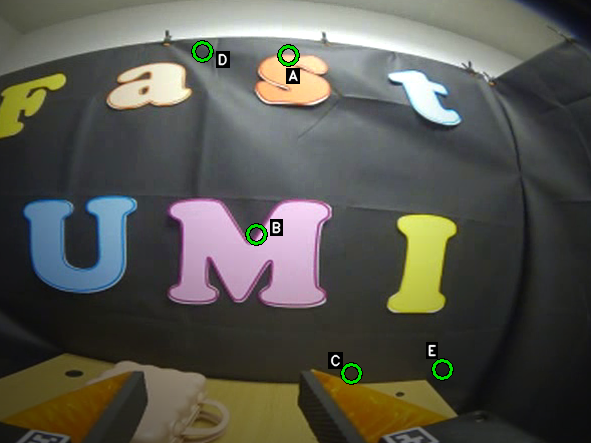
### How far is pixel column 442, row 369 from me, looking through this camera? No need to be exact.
Somewhere near 70 cm.

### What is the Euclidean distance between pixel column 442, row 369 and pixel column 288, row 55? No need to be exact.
The distance is about 105 cm.

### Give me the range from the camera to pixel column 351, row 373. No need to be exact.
I'd say 67 cm.

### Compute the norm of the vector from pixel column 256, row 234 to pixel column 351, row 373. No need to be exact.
Approximately 46 cm.

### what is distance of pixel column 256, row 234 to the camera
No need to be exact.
That's 64 cm.

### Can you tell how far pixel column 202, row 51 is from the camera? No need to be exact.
Around 65 cm.

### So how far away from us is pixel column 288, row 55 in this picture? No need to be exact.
Its depth is about 67 cm.

